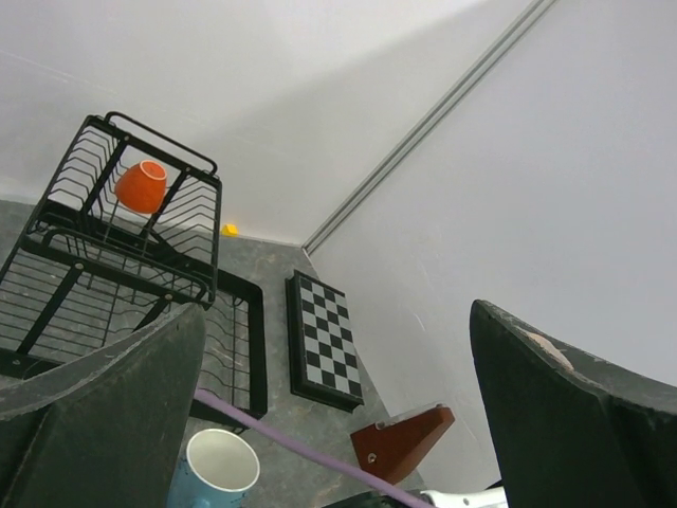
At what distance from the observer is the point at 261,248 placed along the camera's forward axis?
1.127 m

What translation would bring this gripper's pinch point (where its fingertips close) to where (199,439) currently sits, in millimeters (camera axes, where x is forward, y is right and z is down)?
(339, -148, 180)

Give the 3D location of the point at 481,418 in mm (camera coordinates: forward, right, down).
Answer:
(931, 294, 338)

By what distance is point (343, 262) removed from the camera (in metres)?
1.218

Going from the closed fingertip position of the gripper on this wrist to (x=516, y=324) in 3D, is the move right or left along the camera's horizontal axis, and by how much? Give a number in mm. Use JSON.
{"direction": "right", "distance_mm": 47}

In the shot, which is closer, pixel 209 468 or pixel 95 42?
pixel 209 468

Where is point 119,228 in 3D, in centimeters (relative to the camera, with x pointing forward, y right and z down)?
(76.9, -37.0, -4.4)

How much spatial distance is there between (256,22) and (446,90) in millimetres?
495

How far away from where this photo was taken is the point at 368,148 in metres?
1.086

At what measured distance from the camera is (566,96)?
0.894 meters

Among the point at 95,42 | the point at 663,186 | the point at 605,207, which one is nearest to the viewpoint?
the point at 95,42

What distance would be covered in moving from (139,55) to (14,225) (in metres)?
0.333

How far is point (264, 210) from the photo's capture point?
1.100 metres

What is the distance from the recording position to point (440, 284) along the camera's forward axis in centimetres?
102.6

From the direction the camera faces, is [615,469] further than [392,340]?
No

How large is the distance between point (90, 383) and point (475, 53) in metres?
1.083

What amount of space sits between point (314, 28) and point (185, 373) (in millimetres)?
781

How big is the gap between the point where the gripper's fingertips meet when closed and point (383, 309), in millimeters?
983

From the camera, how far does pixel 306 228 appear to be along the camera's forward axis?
4.026 ft

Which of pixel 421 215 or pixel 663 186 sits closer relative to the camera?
pixel 663 186

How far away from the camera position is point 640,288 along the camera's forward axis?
776 millimetres

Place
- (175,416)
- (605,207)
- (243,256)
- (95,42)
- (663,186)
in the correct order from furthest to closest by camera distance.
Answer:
(243,256) → (605,207) → (663,186) → (95,42) → (175,416)

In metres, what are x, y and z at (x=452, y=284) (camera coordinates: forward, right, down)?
(1.008, 0.251, 0.067)

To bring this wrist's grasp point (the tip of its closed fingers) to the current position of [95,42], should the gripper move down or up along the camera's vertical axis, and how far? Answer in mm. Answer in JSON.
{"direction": "up", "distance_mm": 322}

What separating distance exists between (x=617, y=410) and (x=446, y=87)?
1.073 metres

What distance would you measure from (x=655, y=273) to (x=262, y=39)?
76.8cm

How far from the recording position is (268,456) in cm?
74.9
